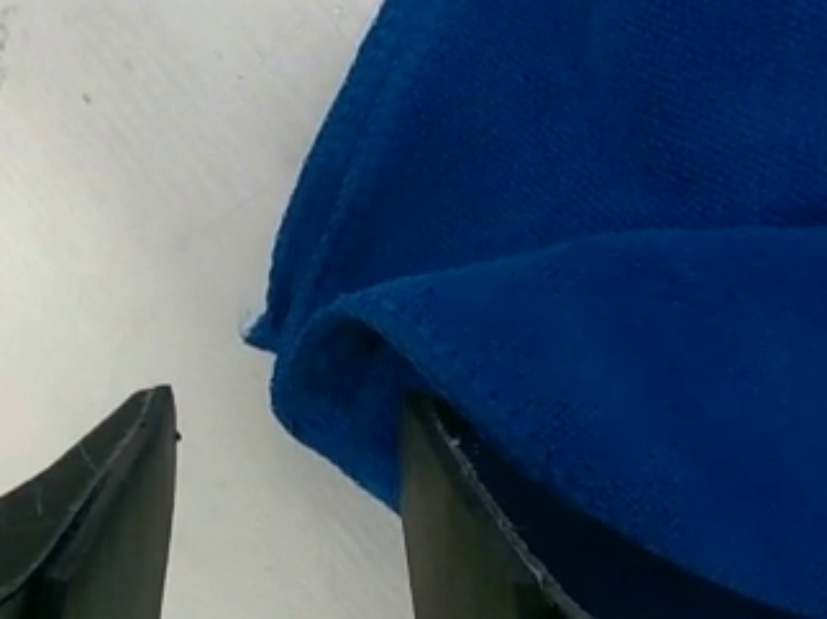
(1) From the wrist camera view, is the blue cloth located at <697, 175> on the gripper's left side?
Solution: no
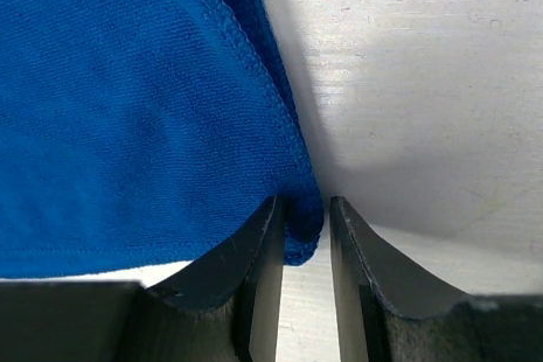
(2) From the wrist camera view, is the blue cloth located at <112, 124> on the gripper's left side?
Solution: yes
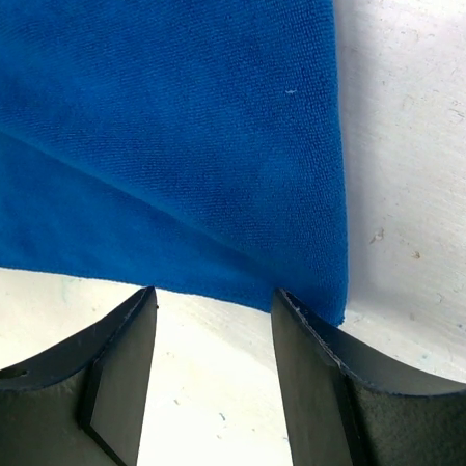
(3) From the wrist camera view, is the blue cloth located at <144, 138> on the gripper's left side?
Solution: yes
